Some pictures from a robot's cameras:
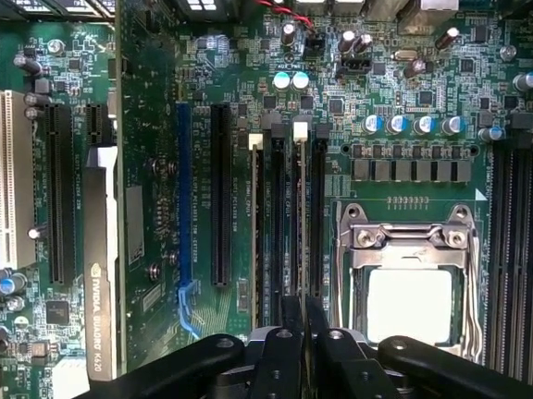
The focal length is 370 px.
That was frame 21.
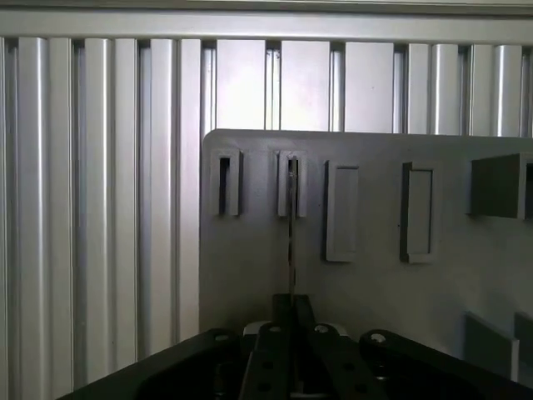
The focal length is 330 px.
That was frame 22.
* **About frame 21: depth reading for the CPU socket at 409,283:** 182 millimetres.
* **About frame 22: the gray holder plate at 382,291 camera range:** 194 millimetres.
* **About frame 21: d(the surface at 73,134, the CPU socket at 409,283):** 187 millimetres.
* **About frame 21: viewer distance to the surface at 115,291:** 121 millimetres.
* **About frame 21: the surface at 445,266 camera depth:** 182 millimetres.
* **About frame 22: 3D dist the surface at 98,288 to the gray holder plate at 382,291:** 173 millimetres.
